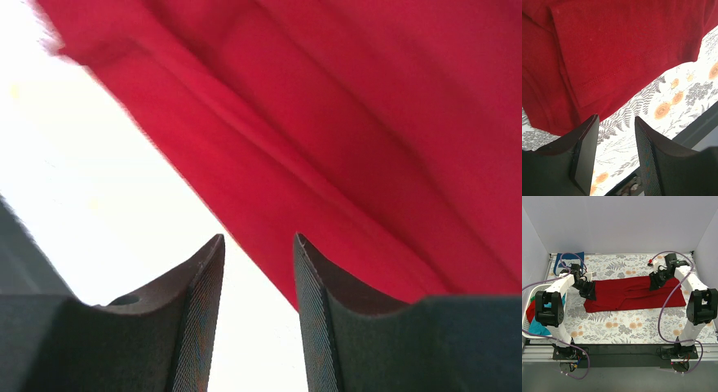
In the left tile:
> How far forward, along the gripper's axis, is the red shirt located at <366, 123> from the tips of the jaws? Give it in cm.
10.2 centimetres
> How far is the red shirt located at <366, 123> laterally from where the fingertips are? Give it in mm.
right by 74 millimetres
